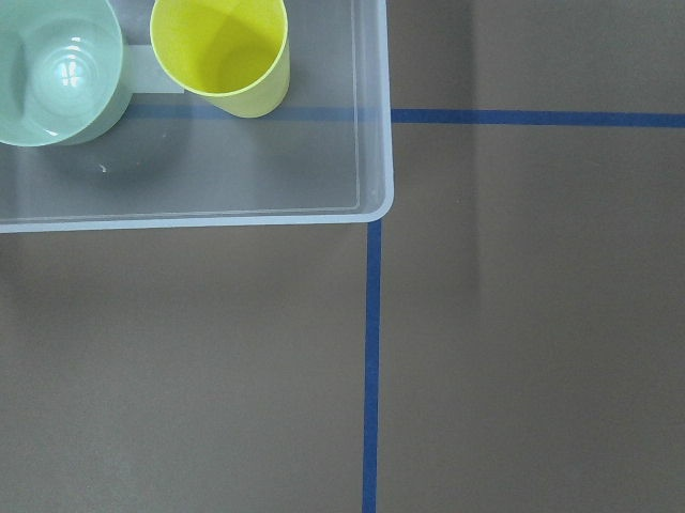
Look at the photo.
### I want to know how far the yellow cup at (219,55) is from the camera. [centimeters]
About 34.6 cm

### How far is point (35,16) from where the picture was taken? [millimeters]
About 358 mm

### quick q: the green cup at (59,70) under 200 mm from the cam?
No

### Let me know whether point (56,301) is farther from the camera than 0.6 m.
No

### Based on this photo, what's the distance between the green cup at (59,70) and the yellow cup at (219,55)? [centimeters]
About 12.0 cm

